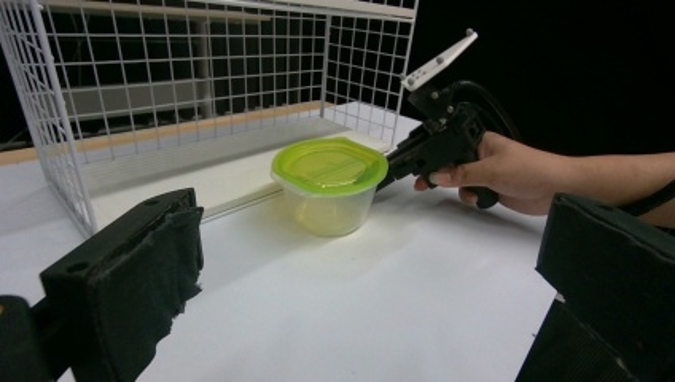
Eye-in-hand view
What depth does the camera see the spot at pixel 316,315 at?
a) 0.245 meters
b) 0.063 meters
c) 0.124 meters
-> a
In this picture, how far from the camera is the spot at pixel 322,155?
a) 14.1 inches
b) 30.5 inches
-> a
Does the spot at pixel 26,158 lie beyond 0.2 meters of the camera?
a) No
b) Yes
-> b
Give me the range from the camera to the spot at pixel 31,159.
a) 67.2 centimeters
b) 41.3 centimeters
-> b
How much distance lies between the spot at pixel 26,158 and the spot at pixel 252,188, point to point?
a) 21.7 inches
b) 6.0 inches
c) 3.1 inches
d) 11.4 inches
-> d
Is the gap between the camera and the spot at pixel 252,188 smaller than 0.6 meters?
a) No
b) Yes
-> b
